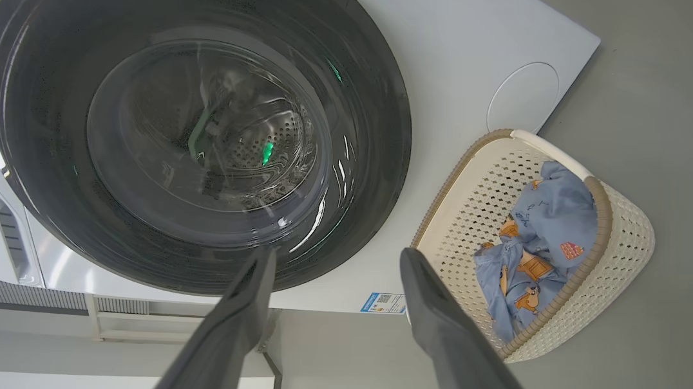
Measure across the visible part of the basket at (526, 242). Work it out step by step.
True span ≈ 23.1 cm
Opposite edges: (452, 173), (601, 312)
Span in pixels = sqrt((601 - 452)^2 + (312 - 173)^2) = 204 px
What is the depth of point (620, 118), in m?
0.376
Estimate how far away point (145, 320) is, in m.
1.549
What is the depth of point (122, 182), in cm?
42.2
